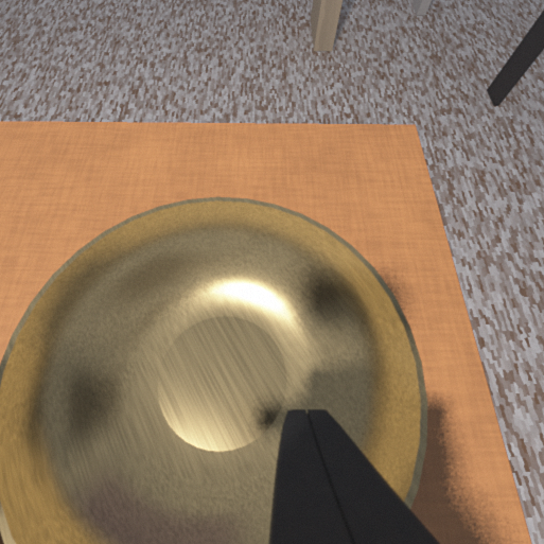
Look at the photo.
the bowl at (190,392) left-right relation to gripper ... left
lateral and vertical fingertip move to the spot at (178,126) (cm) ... left 8.2, up 12.6
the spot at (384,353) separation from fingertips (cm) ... 6.7
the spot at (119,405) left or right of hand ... left
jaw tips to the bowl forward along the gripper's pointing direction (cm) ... 6.0
